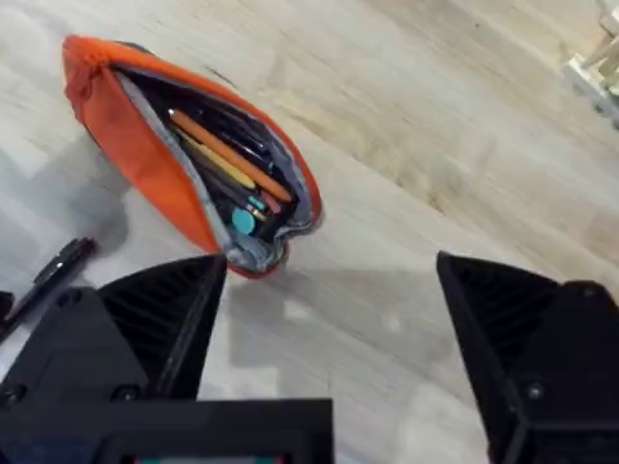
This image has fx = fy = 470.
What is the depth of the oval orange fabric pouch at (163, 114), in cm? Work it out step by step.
Actual size ~ 20.8 cm
Edges: (82, 36), (291, 237)
Apparent size = sqrt((291 - 82)**2 + (237 - 36)**2) = 290 px
Depth = focal length * actual size / apparent size = 470 * 20.8 / 290 = 33.7 cm
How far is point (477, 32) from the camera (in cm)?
45.3
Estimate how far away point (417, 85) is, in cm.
44.0
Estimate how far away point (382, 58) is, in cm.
43.9
